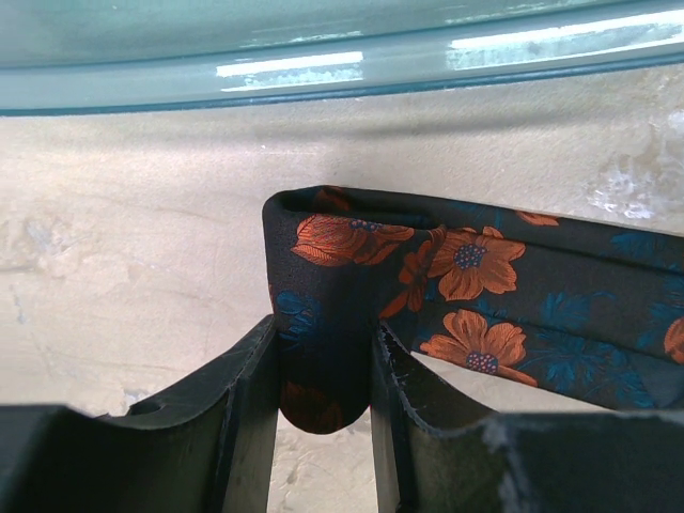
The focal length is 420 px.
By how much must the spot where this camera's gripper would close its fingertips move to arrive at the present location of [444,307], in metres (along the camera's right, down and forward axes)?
(0.049, -0.004, 0.029)

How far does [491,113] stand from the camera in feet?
0.52

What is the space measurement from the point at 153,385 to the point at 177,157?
0.13 meters

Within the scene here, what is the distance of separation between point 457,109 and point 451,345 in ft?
0.32

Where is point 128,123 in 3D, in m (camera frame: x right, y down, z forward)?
(-0.103, -0.064, 0.194)

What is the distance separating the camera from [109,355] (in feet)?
0.79

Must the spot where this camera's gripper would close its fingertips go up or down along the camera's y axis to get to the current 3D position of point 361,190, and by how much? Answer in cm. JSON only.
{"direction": "up", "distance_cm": 5.4}

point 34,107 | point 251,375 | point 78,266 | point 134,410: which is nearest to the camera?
point 134,410

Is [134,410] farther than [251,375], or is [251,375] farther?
[251,375]

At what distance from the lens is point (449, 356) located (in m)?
0.18

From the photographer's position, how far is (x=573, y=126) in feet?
0.51

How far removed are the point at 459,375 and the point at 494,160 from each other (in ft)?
0.32

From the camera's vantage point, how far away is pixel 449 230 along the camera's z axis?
17.1cm

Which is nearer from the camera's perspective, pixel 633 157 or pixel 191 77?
pixel 633 157

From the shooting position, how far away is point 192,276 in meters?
0.21

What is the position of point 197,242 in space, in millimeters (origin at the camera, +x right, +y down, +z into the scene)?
(-75, -9, 204)

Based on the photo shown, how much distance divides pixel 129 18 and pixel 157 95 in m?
0.03

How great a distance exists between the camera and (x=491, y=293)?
171mm

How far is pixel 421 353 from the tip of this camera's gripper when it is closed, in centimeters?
6.1

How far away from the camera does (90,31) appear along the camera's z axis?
18.4 centimetres

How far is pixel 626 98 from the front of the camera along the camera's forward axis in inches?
5.81

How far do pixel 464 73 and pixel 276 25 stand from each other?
0.253ft

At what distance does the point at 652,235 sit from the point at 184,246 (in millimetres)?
203

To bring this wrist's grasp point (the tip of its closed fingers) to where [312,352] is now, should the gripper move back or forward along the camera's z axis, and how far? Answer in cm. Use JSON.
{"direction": "back", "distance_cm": 2.6}

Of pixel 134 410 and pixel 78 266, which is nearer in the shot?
pixel 134 410

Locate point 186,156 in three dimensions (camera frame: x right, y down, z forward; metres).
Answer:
(-0.075, -0.048, 0.192)

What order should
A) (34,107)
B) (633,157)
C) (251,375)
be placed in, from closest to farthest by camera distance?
(251,375), (633,157), (34,107)
